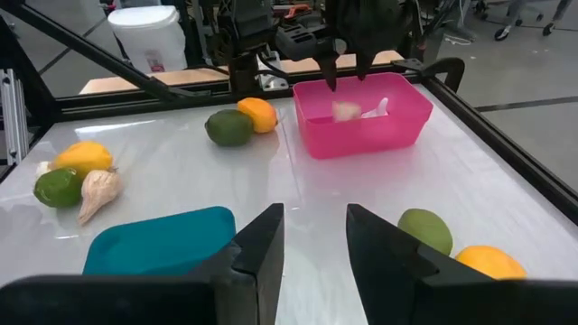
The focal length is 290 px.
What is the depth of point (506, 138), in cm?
43.1
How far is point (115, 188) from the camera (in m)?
0.37
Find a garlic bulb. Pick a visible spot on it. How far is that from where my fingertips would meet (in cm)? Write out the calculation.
Where the fingertips would meet: pixel (319, 214), depth ≈ 10.9 cm
Garlic bulb: pixel (101, 184), depth ≈ 35.7 cm
Ahead = object depth − fingertip depth = 35.7 − 10.9 = 24.8 cm
Right of the fingertips ≈ -24.4 cm
Down from the fingertips ≈ 0.6 cm
Straight-line distance = √(ahead² + right² + down²) = √(24.8² + (-24.4)² + 0.6²) = 34.8 cm
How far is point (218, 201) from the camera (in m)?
0.38
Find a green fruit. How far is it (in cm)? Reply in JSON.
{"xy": [420, 222], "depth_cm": 29.6}
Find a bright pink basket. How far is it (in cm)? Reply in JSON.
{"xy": [334, 139], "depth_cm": 41.0}
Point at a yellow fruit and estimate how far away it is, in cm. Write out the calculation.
Position in the image: (256, 107)
Opposite edges: (247, 97), (272, 130)
Span in the image = √((272 − 247)² + (130 − 97)²) = 41 px
Physical span ≈ 6.7 cm
Depth = focal length × physical span / span in the image = 290 × 6.7 / 41 = 47.4 cm
